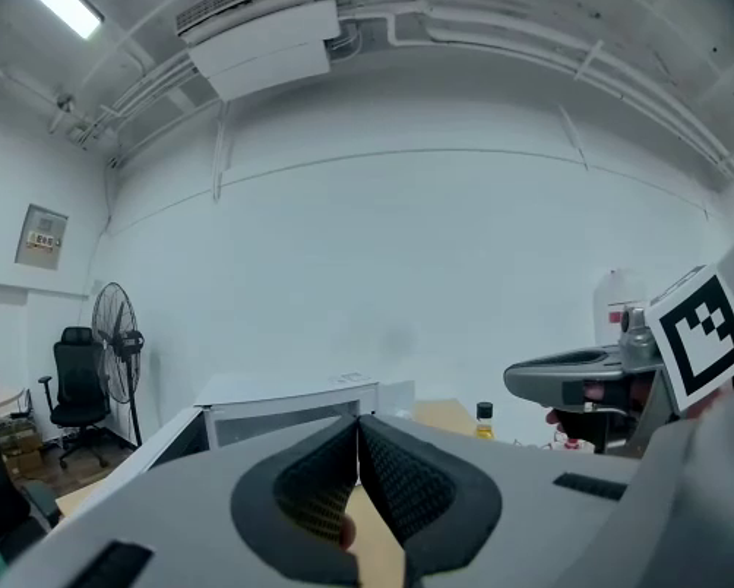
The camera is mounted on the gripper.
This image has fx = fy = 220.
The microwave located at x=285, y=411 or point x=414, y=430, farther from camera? The microwave located at x=285, y=411.
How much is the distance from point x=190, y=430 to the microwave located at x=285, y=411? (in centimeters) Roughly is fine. 16 cm or so.
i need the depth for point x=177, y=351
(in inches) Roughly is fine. 45 in from the camera.
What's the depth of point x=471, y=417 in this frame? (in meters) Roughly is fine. Maybe 0.74 m.
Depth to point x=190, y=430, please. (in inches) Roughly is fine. The camera is 8 in from point x=190, y=430.
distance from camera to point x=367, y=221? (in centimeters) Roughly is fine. 116 cm.
